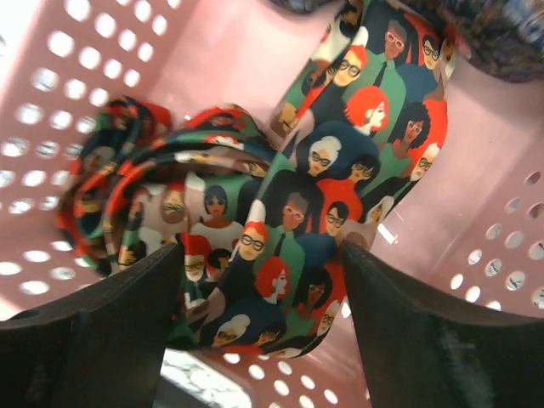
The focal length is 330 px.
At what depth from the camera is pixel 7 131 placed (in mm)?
124

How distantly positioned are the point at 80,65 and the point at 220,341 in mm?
125

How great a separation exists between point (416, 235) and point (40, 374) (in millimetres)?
177

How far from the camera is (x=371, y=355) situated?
10.6 centimetres

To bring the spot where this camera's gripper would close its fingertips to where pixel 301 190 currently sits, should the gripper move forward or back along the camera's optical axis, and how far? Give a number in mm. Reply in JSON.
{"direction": "back", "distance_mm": 20}

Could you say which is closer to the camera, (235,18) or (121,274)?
(121,274)

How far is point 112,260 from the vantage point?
6.51 inches

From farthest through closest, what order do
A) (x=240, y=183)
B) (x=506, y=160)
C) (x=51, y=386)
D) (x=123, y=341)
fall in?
(x=506, y=160) > (x=240, y=183) > (x=123, y=341) > (x=51, y=386)

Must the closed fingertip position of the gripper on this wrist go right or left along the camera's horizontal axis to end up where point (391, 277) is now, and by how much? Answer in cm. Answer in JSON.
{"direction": "right", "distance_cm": 4.1}

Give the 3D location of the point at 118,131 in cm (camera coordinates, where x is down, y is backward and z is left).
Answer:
(-3.7, -16.6, 7.8)

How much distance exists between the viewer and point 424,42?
0.133m

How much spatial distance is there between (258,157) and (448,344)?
0.104 m

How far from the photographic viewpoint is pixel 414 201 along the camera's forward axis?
185 mm

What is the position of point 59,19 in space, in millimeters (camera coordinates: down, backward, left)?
(-67, -118, 77)

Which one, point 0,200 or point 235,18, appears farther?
point 235,18

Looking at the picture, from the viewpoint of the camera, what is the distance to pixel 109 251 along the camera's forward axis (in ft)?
0.531

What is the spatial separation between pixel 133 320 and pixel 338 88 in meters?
0.105

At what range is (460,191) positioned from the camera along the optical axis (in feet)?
0.594

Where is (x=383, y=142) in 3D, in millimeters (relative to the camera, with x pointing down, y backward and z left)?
(-25, -132, -43)

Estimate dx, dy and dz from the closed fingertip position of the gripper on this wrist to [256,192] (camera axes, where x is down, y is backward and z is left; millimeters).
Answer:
(-26, -6, 2)

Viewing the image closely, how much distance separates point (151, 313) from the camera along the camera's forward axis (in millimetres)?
112

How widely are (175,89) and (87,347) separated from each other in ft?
0.503

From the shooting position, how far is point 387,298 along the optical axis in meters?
0.090

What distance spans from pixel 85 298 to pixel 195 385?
0.157 meters

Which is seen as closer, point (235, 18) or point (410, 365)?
point (410, 365)

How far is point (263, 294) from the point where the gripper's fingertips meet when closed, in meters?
0.024

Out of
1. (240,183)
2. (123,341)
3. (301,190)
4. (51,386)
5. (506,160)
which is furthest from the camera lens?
(506,160)
